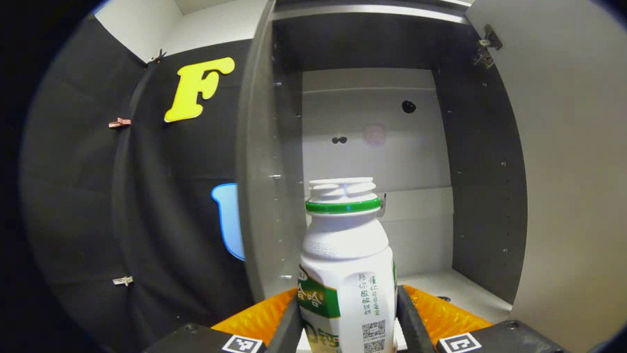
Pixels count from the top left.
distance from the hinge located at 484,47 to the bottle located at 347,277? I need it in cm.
41.8 centimetres.
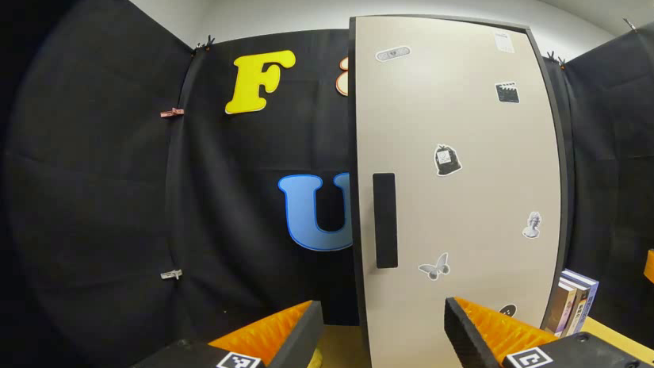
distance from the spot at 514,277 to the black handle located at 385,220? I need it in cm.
25.6 centimetres.
